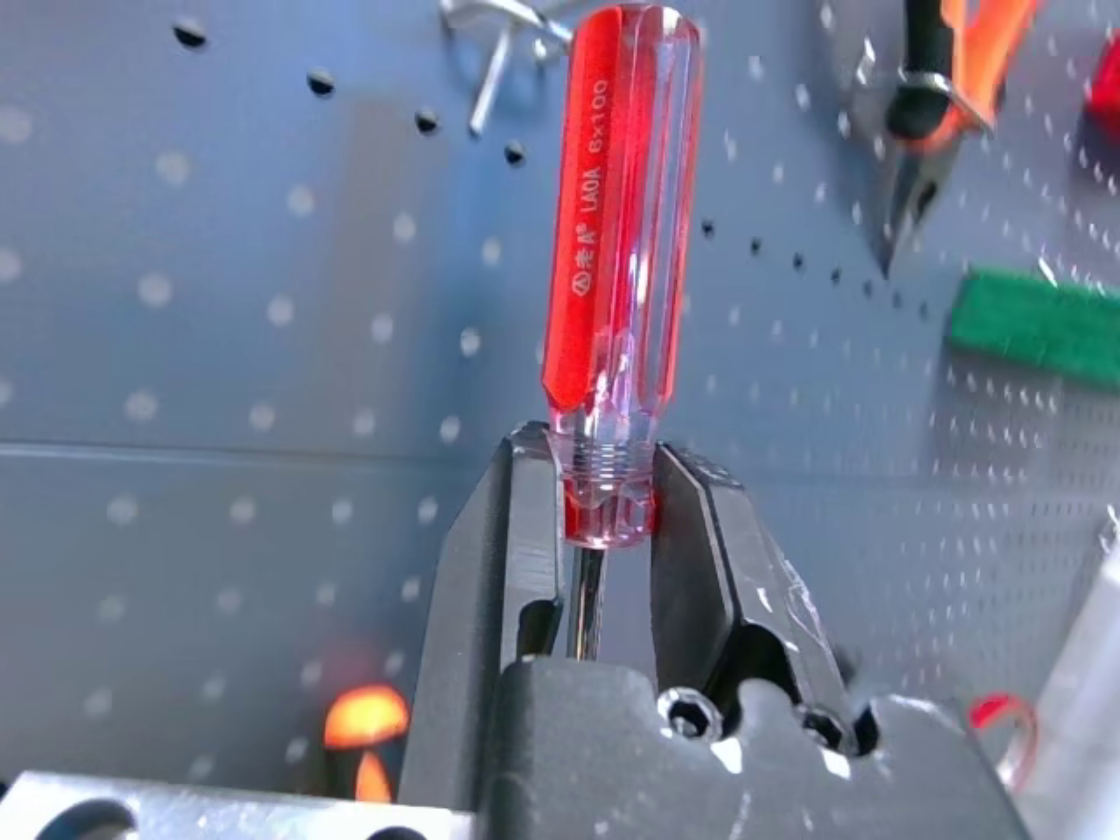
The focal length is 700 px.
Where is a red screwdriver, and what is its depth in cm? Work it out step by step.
Location: (622, 244)
Edge pixels: (548, 325), (676, 336)
Apparent span = √((676 − 548)² + (336 − 325)²) = 128 px
Actual span ≈ 3.2 cm
Distance = focal length × actual span / apparent span = 700 × 3.2 / 128 = 17.5 cm
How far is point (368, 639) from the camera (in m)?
0.18
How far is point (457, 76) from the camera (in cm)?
15.6
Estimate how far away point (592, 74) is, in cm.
16.9
